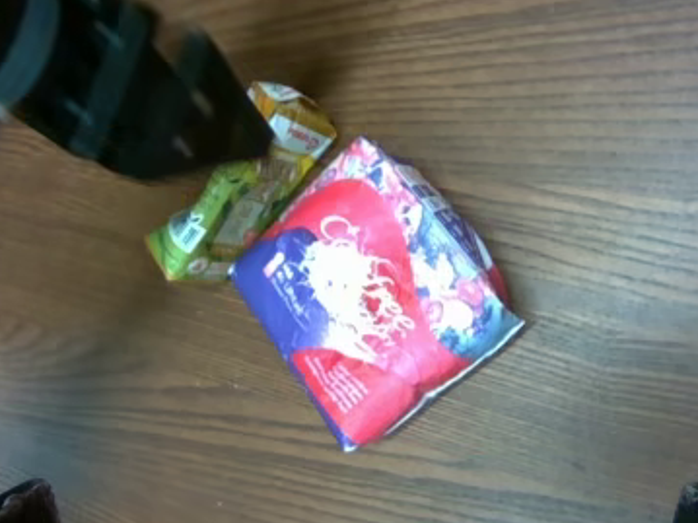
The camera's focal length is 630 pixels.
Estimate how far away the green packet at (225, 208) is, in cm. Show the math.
Actual span: about 13.8 cm
Opposite edges: (176, 279), (302, 98)
Span in the image = sqrt((302 - 176)^2 + (279 - 98)^2) = 221 px
Depth = focal length * actual span / span in the image = 630 * 13.8 / 221 = 39.3 cm
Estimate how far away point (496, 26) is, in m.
0.371
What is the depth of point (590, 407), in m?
0.339
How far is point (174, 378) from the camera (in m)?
0.460
